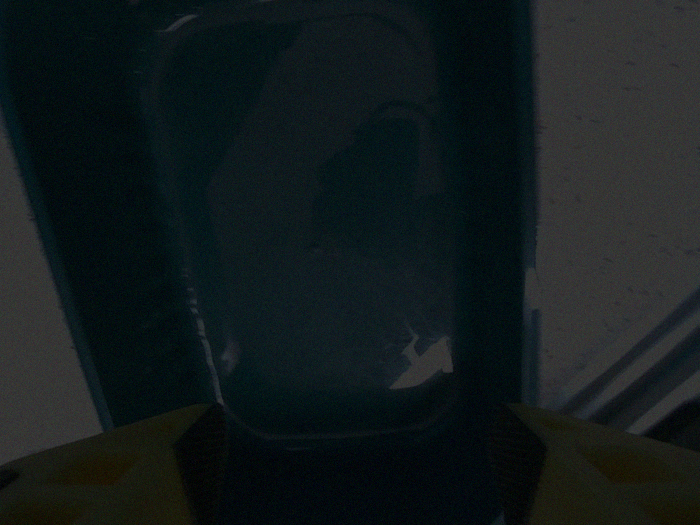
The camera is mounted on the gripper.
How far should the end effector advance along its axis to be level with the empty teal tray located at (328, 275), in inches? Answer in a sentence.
The approach-axis offset between the TCP and the empty teal tray located at (328, 275) is 4.7in.
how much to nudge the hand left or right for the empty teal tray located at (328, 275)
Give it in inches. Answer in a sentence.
The side offset from the fingertips to the empty teal tray located at (328, 275) works out to 0.5in left.
